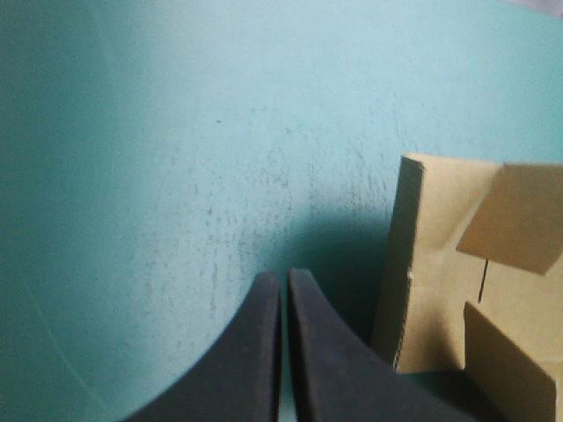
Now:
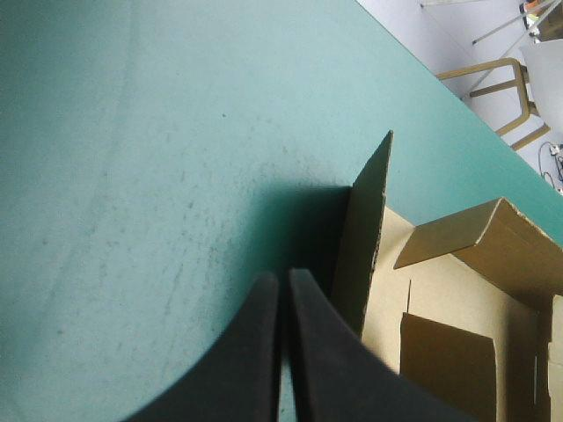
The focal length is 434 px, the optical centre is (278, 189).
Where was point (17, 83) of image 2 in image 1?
[36, 161]
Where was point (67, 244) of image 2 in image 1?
[113, 276]
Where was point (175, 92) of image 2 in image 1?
[169, 117]
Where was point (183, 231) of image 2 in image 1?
[209, 236]
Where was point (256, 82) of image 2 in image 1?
[243, 76]
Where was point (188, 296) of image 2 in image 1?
[228, 289]
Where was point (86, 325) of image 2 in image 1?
[147, 335]
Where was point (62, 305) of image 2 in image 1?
[123, 324]
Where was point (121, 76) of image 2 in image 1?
[118, 122]
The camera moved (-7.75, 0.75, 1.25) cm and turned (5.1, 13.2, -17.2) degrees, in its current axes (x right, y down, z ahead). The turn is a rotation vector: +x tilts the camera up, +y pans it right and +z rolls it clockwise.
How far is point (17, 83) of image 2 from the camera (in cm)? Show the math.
Same point in image 1: (36, 161)
Lens distortion: small
With the camera's turn undone = (36, 161) rotated by (-5.1, -13.2, 17.2) degrees = (-94, 99)
Parallax in x = -94 − 17 = -111 px
Pixels from centre = -94 − 278 = -372 px
Depth = (focal length × move right − pixels from centre × move ahead) / parallax = (434 × (-7.75) − (-372) × 1.25) / (-111) = (-3363.5 − (-465)) / (-111) = -2898.5 / (-111) = 26.1 cm
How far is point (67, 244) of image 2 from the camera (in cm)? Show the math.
Same point in image 1: (113, 276)
Lens distortion: small
With the camera's turn undone = (113, 276) rotated by (-5.1, -13.2, 17.2) degrees = (-47, 253)
Parallax in x = -47 − 67 = -114 px
Pixels from centre = -47 − 278 = -325 px
Depth = (focal length × move right − pixels from centre × move ahead) / parallax = (434 × (-7.75) − (-325) × 1.25) / (-114) = (-3363.5 − (-406.25)) / (-114) = -2957.25 / (-114) = 25.9 cm
